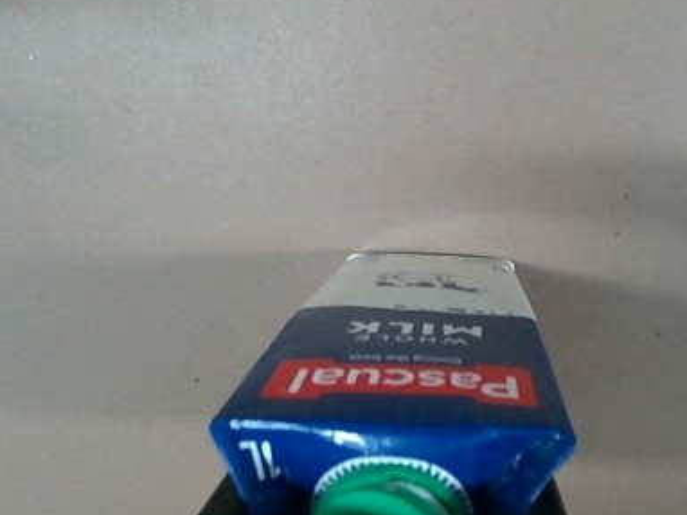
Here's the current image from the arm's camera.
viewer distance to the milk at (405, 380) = 14.5 cm.
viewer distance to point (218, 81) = 30.9 cm.
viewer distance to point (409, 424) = 12.6 cm.
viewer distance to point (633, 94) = 28.2 cm.
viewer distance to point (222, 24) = 30.3 cm.
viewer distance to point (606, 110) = 28.5 cm.
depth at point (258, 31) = 30.2 cm.
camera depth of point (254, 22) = 30.1 cm.
